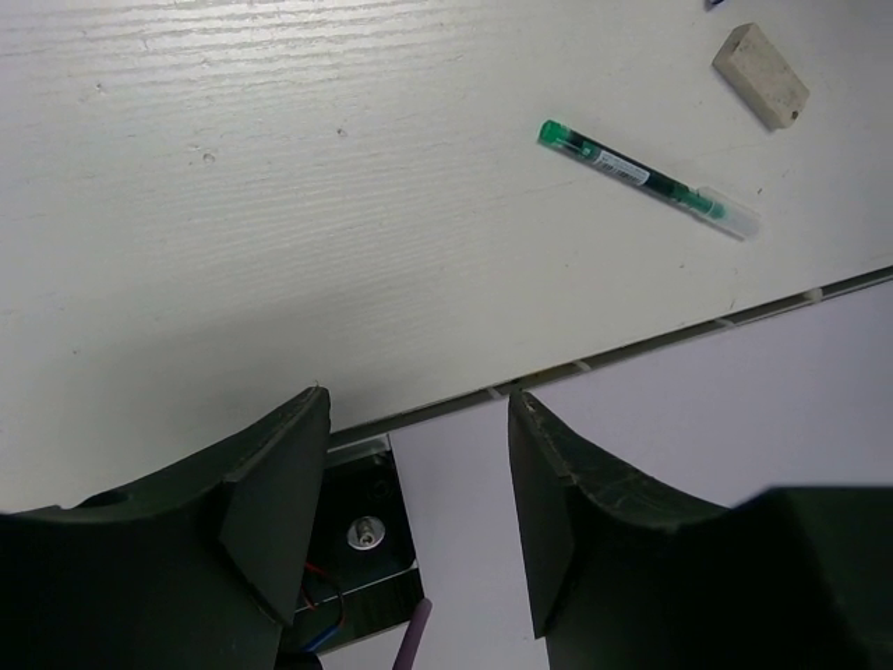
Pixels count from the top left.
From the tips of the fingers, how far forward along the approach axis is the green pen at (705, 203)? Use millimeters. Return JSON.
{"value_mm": 154}
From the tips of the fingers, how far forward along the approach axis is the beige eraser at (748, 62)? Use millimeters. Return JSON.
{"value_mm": 188}
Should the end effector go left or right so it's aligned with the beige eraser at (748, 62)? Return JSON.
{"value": "right"}
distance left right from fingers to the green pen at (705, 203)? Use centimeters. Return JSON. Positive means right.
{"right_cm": 14.4}
